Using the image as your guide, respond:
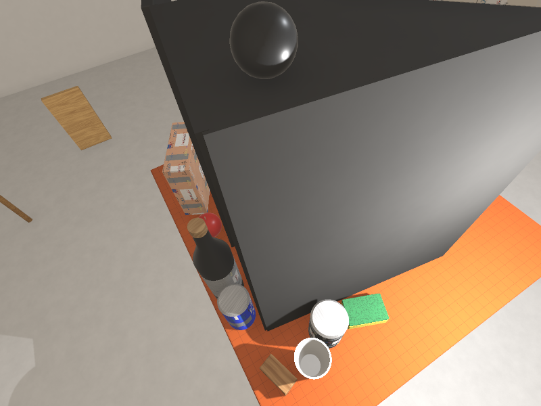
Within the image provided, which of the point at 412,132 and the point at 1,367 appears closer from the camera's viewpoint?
the point at 412,132

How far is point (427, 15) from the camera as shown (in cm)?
27.8

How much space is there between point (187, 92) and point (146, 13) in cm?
18.0

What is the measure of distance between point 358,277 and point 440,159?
334mm

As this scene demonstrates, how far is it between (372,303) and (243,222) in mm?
486

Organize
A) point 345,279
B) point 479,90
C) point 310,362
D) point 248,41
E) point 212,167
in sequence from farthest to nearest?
point 310,362
point 345,279
point 479,90
point 212,167
point 248,41

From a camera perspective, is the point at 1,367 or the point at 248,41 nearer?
the point at 248,41

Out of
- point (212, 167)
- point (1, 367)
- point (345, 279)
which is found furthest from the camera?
point (1, 367)

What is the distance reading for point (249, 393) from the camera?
3.982ft

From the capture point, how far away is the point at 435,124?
0.976 feet

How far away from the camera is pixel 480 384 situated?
1.179 metres

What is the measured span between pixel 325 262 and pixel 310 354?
283 mm

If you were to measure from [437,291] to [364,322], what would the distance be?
204 millimetres

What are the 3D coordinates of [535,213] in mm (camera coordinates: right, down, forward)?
(1401, 55, 1592)

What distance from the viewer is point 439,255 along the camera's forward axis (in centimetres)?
73.4

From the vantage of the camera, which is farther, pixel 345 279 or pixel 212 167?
pixel 345 279

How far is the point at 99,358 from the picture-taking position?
4.353ft

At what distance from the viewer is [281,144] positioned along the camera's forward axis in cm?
23.9

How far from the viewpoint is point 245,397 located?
47.50 inches

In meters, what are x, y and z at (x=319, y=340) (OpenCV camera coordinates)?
(0.092, 0.258, 0.568)

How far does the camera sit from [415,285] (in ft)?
2.352

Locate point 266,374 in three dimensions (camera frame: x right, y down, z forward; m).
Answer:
(-0.009, 0.342, 0.603)

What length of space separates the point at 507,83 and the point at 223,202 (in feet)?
0.963
